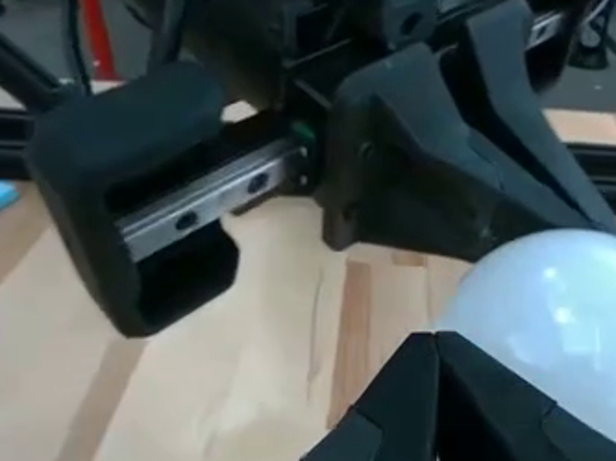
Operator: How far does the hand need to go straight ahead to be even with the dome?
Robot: 0.3 in
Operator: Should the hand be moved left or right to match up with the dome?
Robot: right
